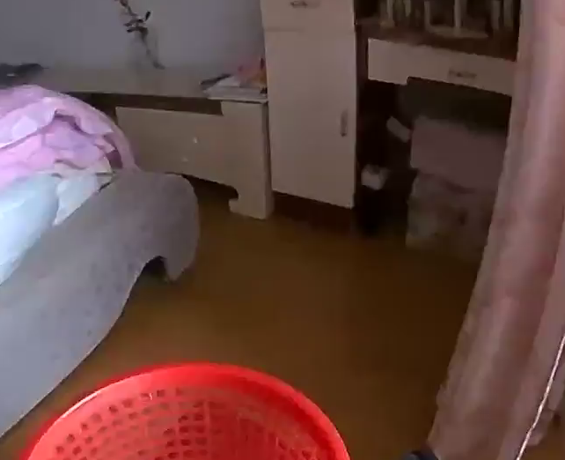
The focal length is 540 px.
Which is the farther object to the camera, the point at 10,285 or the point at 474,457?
the point at 10,285

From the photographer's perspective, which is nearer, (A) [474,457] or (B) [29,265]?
(A) [474,457]

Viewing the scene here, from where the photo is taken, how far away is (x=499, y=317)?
0.69 m

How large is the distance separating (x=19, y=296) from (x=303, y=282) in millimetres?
753

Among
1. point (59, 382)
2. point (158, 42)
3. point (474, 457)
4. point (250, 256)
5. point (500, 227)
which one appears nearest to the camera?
point (500, 227)

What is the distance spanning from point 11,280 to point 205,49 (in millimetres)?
1377

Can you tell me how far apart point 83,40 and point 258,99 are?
1.23 m

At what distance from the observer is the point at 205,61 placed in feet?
6.88

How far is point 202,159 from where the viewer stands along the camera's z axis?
71.41 inches

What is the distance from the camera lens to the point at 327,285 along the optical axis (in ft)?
4.76

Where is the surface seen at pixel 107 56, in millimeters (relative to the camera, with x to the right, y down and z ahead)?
(-772, -825, 2345)

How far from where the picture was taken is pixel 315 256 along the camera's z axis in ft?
5.20

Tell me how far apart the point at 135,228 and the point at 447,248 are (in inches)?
35.61

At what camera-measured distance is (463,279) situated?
4.838 ft

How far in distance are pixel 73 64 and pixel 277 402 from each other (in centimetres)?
251.6

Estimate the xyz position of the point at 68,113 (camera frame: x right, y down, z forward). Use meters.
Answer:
(-0.481, -0.282, 1.167)

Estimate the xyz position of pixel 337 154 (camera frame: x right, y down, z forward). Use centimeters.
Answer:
(16.6, -22.4, 160.1)

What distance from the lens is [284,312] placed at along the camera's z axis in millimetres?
1346

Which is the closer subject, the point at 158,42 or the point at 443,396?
the point at 443,396

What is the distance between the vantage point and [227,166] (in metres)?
1.78

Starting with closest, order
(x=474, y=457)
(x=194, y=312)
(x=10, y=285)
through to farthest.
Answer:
1. (x=474, y=457)
2. (x=10, y=285)
3. (x=194, y=312)

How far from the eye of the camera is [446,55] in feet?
4.27

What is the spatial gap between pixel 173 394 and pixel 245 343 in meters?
0.88
